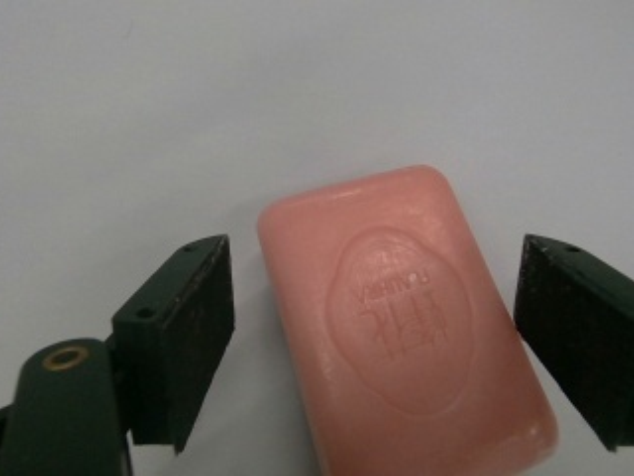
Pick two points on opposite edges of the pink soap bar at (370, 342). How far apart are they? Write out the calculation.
Actual span: about 5.0 cm
Opposite edges: (295, 363), (504, 307)
Apparent span = sqrt((504 - 295)^2 + (363 - 307)^2) = 216 px
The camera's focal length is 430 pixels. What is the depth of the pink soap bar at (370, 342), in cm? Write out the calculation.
Distance from the camera = focal length * actual span / apparent span = 430 * 5.0 / 216 = 10.0 cm
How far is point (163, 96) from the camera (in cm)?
15.3
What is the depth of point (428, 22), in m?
0.169
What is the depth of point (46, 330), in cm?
12.3
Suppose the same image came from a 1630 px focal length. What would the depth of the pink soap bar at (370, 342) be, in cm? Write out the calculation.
Distance from the camera = focal length * actual span / apparent span = 1630 * 5.0 / 216 = 37.7 cm
